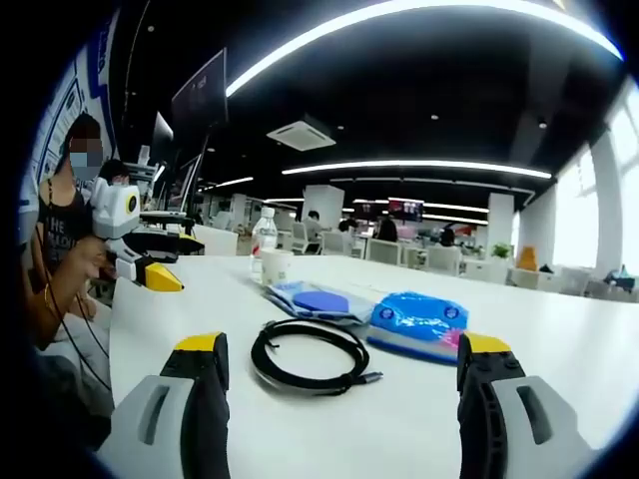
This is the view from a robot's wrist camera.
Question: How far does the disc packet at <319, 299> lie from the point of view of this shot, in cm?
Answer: Approx. 38.4 centimeters

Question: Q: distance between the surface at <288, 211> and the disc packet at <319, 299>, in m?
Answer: Approx. 5.019 meters

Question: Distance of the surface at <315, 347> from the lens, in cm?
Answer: Approx. 24.1 centimeters

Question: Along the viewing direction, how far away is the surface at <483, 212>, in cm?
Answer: Approx. 451.8 centimeters

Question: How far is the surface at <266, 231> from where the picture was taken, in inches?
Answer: Approx. 18.8 inches

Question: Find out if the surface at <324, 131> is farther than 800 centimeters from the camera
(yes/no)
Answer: No

